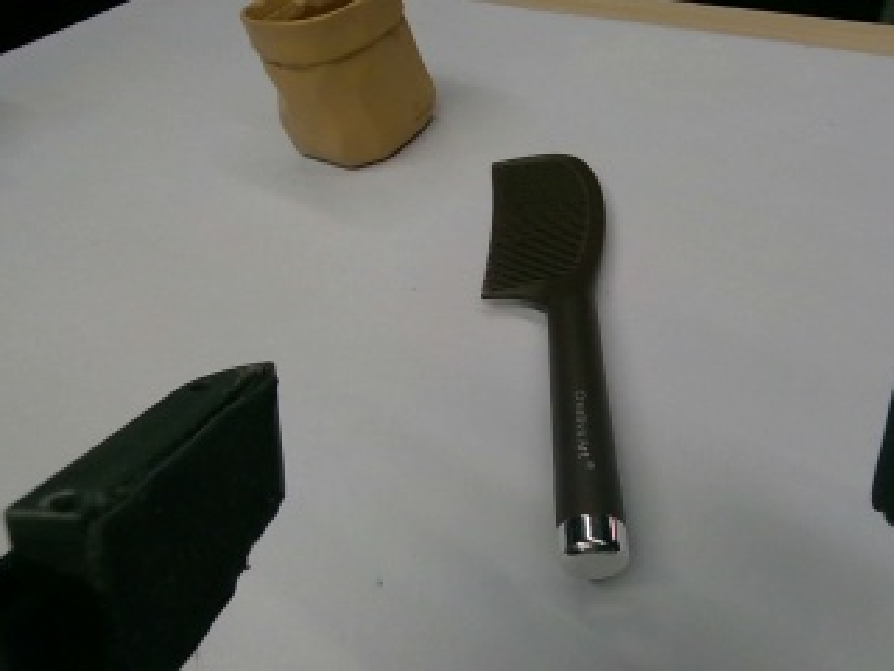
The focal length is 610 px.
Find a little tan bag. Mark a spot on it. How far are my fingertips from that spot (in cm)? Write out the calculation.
Where the fingertips would meet: at (563, 370), depth ≈ 11.2 cm
Little tan bag: at (339, 76), depth ≈ 29.0 cm
Forward = object depth − fingertip depth = 29.0 − 11.2 = 17.8 cm
Right of the fingertips ≈ -9.3 cm
Down from the fingertips ≈ -13.0 cm
Total distance = √(forward² + right² + down²) = √(17.8² + (-9.3)² + (-13.0)²) = 23.9 cm
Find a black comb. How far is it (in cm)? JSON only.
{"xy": [568, 308], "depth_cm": 22.3}
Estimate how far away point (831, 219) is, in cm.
25.2
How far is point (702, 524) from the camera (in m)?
0.174
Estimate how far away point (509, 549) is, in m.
0.176
